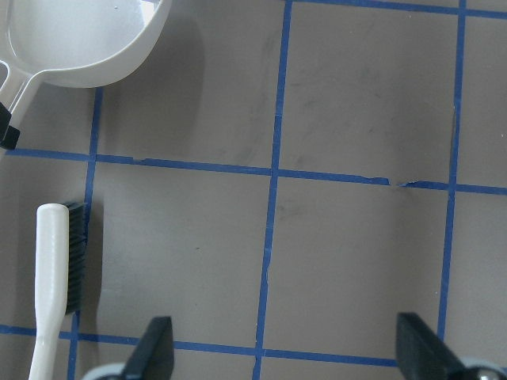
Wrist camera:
How far is the white brush handle near (51,249) from the end effector fingertips, in meters? Answer in JSON.
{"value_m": 0.376}
